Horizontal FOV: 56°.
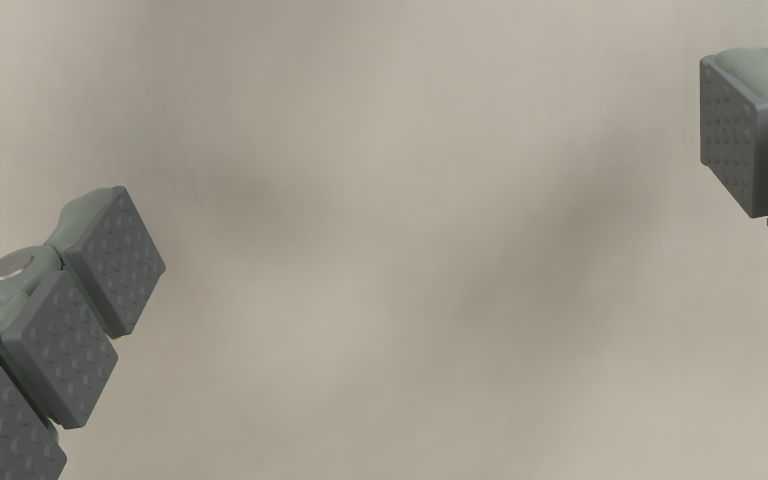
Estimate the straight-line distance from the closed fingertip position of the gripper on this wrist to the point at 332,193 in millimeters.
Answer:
29

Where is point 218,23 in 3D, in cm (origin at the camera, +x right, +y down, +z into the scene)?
(-3.5, -4.5, 15.0)

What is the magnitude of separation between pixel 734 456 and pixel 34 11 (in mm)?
225

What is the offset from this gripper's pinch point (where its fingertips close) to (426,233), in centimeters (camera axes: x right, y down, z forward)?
(0.6, 1.3, 2.9)

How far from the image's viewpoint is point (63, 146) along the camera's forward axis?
167 mm

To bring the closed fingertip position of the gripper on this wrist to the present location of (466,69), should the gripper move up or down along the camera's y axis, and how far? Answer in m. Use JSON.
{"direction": "up", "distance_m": 0.022}

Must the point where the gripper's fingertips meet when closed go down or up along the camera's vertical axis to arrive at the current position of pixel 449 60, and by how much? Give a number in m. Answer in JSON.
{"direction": "up", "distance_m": 0.024}

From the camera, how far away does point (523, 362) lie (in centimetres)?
20.1

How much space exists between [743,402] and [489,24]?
0.136 metres

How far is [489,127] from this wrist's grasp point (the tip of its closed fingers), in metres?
0.026

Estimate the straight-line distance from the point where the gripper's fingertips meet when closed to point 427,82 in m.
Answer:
0.022

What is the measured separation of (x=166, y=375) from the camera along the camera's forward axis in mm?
207

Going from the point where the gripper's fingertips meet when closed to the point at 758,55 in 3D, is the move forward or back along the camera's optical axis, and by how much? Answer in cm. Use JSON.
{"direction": "back", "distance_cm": 2.3}

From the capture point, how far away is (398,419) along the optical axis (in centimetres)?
21.5

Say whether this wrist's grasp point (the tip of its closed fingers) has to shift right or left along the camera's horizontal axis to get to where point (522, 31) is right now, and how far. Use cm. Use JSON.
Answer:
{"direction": "right", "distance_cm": 2.4}

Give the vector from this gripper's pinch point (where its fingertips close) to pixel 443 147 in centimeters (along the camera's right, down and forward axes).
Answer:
(0.9, -0.7, 1.6)

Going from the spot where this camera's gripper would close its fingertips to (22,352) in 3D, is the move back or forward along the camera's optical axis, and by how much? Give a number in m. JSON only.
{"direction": "back", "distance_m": 0.035}

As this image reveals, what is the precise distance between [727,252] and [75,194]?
0.161m

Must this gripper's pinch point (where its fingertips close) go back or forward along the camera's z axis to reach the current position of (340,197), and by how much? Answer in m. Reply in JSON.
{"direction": "forward", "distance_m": 0.024}

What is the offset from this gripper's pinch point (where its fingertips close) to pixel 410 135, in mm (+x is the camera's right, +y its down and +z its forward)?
(1, -10, 15)
